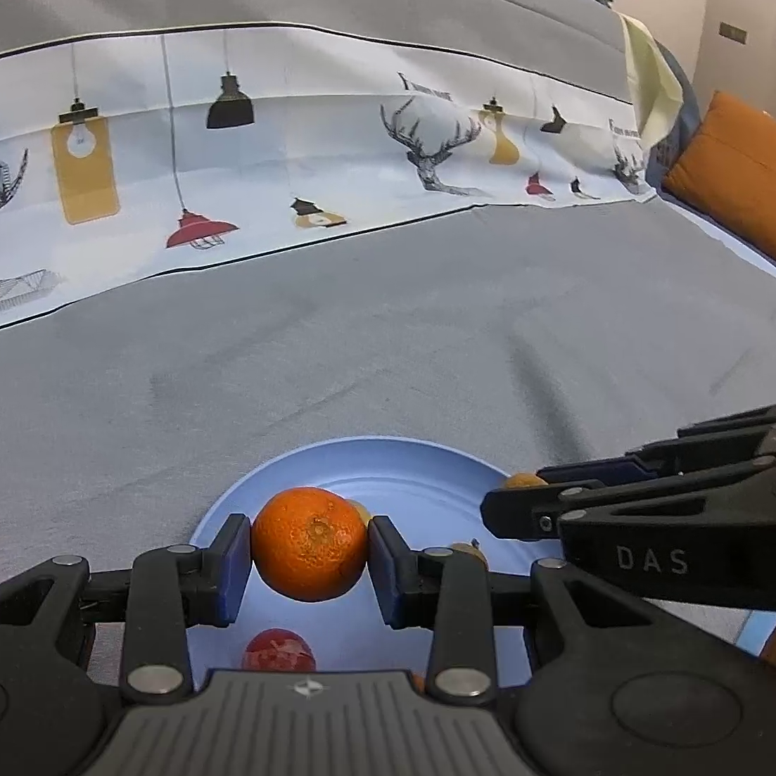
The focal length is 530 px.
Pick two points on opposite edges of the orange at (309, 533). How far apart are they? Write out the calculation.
Actual span ≈ 3.4 cm
Endpoints: (304, 602), (313, 486)
Span in the image = √((313 − 304)² + (602 − 486)²) = 116 px
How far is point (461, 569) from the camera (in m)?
0.096
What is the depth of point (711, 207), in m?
1.016
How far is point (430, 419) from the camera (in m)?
0.346
